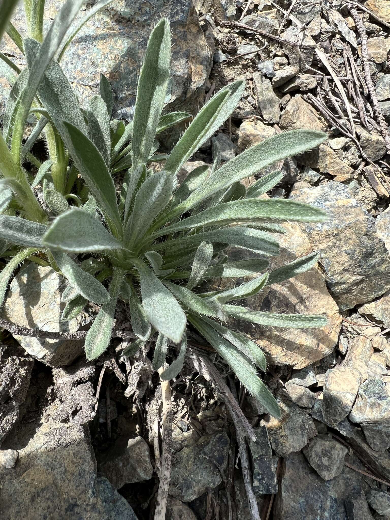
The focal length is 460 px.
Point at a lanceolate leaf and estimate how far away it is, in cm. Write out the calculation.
Location: (252, 163)
Endpoints: (164, 215), (319, 131)
Size in the image = √((319 - 164)² + (215 - 131)²) = 176 px
Physical size ≈ 4.4 cm
Distance from the camera = focal length × physical size / size in the image = 460 × 4.4 / 176 = 11.5 cm
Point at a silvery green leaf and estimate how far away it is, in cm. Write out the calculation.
Location: (248, 213)
Endpoints: (153, 235), (324, 212)
Size in the image = √((324 - 153)² + (235 - 212)²) = 173 px
Physical size ≈ 4.2 cm
Distance from the camera = focal length × physical size / size in the image = 460 × 4.2 / 173 = 11.2 cm
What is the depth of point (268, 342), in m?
0.166
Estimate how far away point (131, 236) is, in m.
0.129
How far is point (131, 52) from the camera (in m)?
0.162
